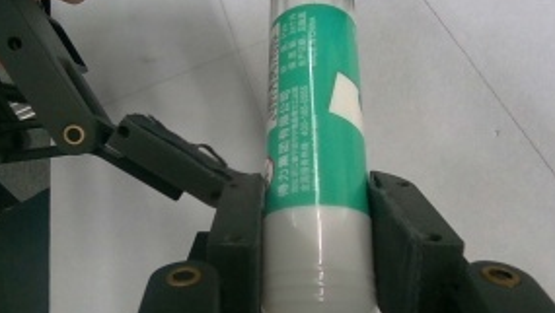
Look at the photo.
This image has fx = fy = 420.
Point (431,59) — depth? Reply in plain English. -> The camera sees point (431,59) at a depth of 18.7 centimeters.
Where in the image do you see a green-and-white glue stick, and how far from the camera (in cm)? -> (314,115), 8.5 centimeters
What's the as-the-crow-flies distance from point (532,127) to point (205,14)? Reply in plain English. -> Going straight from point (532,127) to point (205,14) covers 17.2 centimeters.
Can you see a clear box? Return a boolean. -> false
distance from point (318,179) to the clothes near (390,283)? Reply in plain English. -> I'd need a view that shows the clothes, and this one doesn't.
